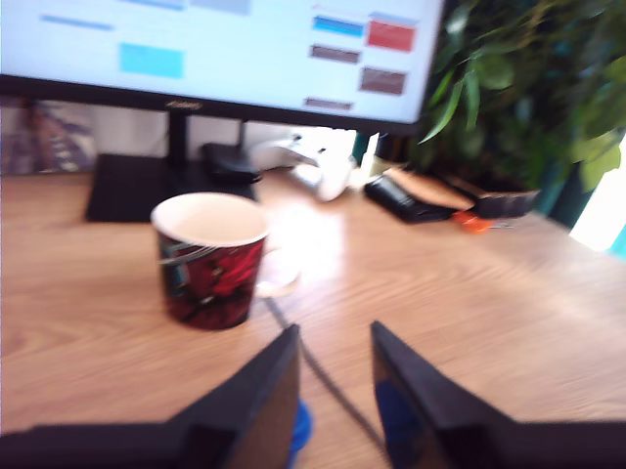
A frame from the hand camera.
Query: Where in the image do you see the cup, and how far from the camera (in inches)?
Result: <212, 257>, 11 in
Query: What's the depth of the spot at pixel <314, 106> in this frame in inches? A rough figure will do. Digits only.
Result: 19
